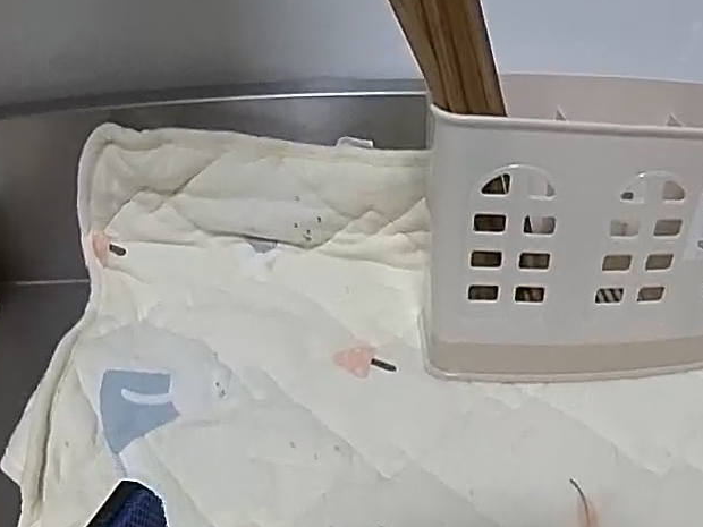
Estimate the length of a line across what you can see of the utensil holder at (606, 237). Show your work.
Actual size ≈ 15.3 cm
Edges: (611, 375), (621, 78)
Apparent size = √((621 - 611)² + (375 - 78)²) = 297 px
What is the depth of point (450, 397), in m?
0.343
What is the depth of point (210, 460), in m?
0.297
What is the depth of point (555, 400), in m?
0.345
